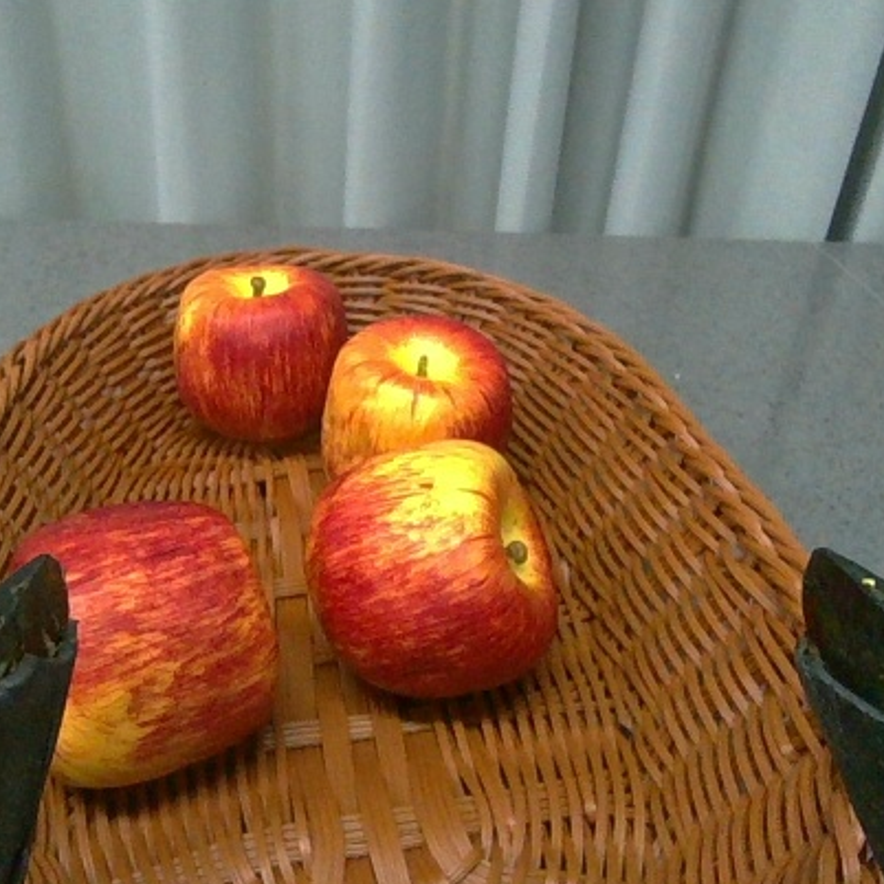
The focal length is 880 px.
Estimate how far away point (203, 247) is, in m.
0.587
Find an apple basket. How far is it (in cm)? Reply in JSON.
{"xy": [656, 761], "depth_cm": 23.0}
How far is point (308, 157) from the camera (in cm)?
63.1
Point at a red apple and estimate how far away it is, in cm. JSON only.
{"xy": [260, 328], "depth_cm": 31.7}
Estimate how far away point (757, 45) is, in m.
0.586
